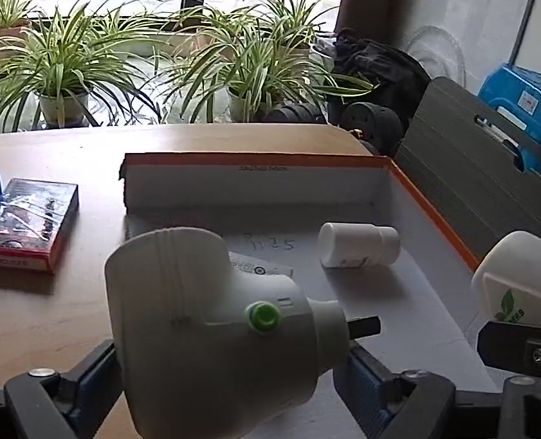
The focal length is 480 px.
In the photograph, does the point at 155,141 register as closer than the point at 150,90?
Yes

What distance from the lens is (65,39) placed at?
1.090 meters

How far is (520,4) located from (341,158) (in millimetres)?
1163

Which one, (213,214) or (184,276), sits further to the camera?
(213,214)

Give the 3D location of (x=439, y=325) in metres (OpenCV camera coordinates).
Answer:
(0.122, 0.074, 0.323)

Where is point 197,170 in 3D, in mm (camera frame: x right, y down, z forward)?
(-55, -38, 362)

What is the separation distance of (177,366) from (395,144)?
3.902ft

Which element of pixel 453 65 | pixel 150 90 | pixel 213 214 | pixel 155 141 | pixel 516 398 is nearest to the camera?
pixel 516 398

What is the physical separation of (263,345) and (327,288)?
0.726 feet

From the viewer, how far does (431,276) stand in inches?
14.08

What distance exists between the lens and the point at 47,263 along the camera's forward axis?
0.286 metres

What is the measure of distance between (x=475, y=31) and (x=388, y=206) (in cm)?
123.6

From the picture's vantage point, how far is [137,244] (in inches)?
4.72

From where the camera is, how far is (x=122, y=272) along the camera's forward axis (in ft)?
0.385

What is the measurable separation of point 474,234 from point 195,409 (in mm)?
833

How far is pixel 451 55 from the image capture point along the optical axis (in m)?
1.457

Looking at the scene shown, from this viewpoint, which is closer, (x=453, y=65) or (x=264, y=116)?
(x=264, y=116)

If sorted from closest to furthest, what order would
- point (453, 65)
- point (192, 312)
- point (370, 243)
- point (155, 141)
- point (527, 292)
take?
point (192, 312), point (527, 292), point (370, 243), point (155, 141), point (453, 65)

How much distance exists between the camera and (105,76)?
44.20 inches

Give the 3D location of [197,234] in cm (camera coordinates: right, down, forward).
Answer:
(-1.9, 0.4, 12.4)

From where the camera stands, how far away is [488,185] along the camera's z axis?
2.664 ft

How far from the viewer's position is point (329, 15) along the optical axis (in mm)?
1753

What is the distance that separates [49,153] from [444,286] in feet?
1.187
